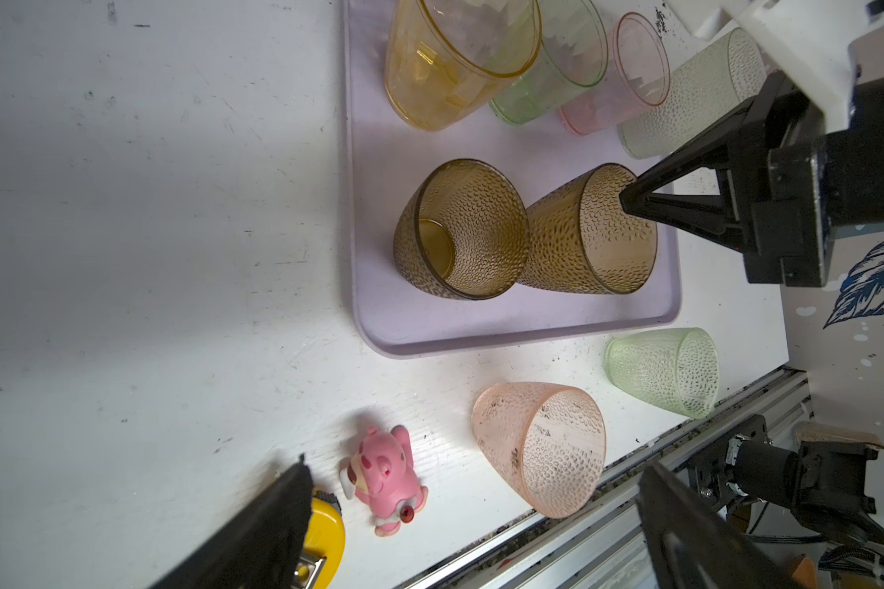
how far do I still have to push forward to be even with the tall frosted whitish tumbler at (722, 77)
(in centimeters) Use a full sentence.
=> For the fingertips to be even with the tall frosted whitish tumbler at (722, 77), the arm must advance 26.6 cm.
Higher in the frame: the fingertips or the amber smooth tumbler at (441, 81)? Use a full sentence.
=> The amber smooth tumbler at (441, 81) is higher in the frame.
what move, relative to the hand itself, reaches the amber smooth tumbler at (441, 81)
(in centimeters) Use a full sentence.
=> To touch the amber smooth tumbler at (441, 81), the robot must shift its gripper 1.6 cm left, 10.0 cm up and 16.0 cm forward.
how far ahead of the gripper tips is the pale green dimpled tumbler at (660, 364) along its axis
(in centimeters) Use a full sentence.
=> Ignoring sideways offset, the pale green dimpled tumbler at (660, 364) is ahead of the fingertips along the gripper's axis by 16.5 cm.
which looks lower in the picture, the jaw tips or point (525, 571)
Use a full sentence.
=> Point (525, 571) is lower in the picture.
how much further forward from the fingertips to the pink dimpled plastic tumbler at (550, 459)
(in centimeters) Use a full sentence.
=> For the fingertips to be even with the pink dimpled plastic tumbler at (550, 459), the arm must advance 10.9 cm.
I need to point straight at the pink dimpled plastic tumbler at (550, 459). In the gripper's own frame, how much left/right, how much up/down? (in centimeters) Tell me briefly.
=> It's 5.9 cm right and 13.3 cm down.
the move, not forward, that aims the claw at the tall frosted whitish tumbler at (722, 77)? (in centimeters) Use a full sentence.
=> To face the tall frosted whitish tumbler at (722, 77) head-on, the hand should translate 21.5 cm right and 11.0 cm up.
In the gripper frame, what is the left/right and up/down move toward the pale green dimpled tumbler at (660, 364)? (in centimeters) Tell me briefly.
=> Move the gripper 16.1 cm right and 9.5 cm down.
